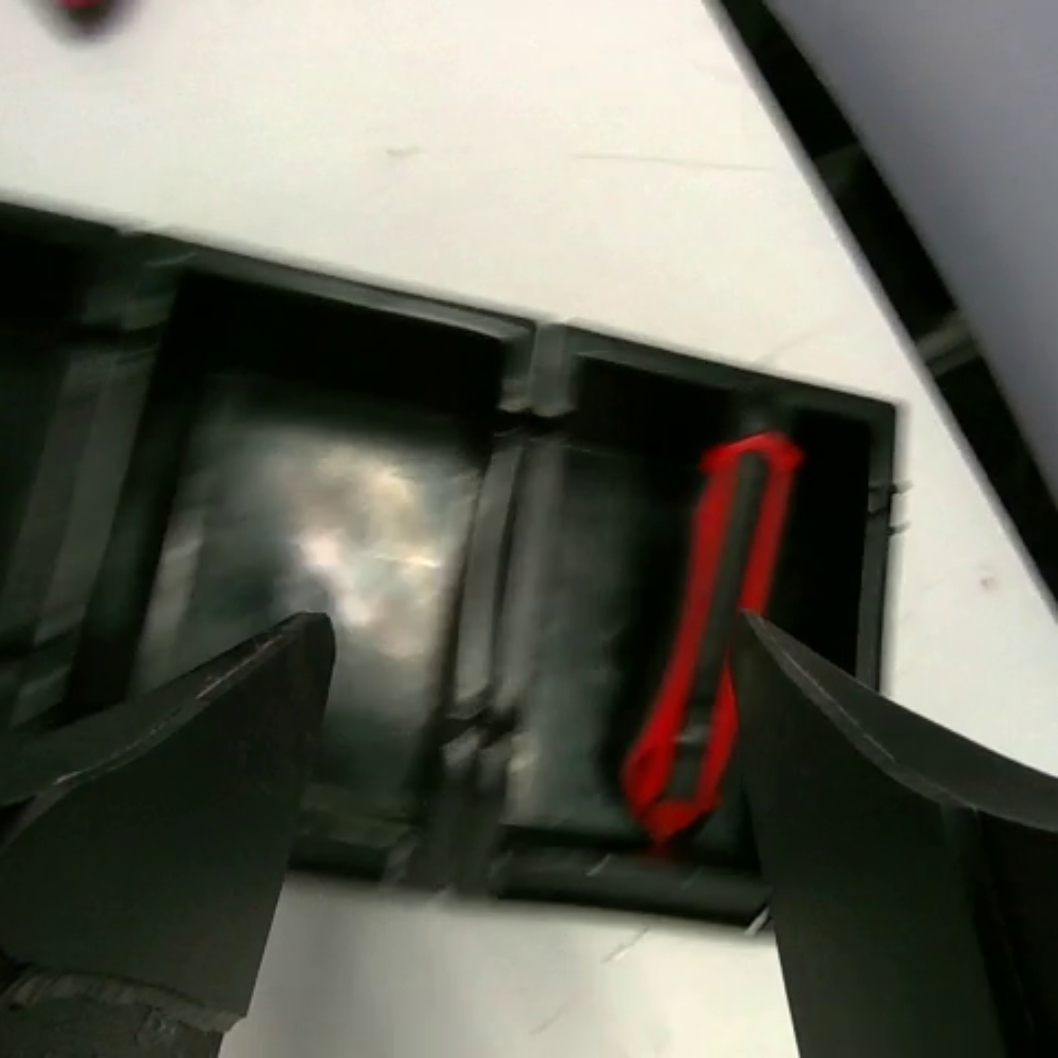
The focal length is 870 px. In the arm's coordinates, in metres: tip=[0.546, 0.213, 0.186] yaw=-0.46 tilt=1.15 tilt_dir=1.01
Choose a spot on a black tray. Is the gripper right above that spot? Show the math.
Black tray: at (184, 446)
Where the gripper would land: (465, 682)
Gap right in the image ≈ -0.093 m
Gap up in the image ≈ 0.084 m
Image right, in the arm's axes = (cos(yaw), sin(yaw)) = (cos(-0.46), sin(-0.46)) = (0.896, -0.444)
Image up, in the arm's axes = (-sin(yaw), cos(yaw)) = (0.444, 0.896)
Move = gap right × image right + gap up × image up = -0.093 × (0.896, -0.444) + 0.084 × (0.444, 0.896) = (-0.046, 0.117) m
Target = tip + move = (0.546, 0.213) + (-0.046, 0.117) = (0.500, 0.330) m
Distance to move = √((-0.046)² + 0.117²) = 0.126 m
Lined up (within 0.02 m)? 0.126 ≥ 0.02, so no
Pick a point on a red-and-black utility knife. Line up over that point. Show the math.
Red-and-black utility knife: at (679, 754)
Where the gripper would land: (465, 682)
Gap right in the image ≈ 0.078 m
Gap up in the image ≈ -0.018 m
Image right, in the arm's axes = (cos(yaw), sin(yaw)) = (cos(-0.46), sin(-0.46)) = (0.896, -0.444)
Image up, in the arm's axes = (-sin(yaw), cos(yaw)) = (0.444, 0.896)
Move = gap right × image right + gap up × image up = 0.078 × (0.896, -0.444) + (-0.018) × (0.444, 0.896) = (0.062, -0.051) m
Target = tip + move = (0.546, 0.213) + (0.062, -0.051) = (0.608, 0.162) m
Distance to move = √(0.062² + (-0.051)²) = 0.080 m
Already lined up (within 0.02 m)? 0.080 ≥ 0.02, so no
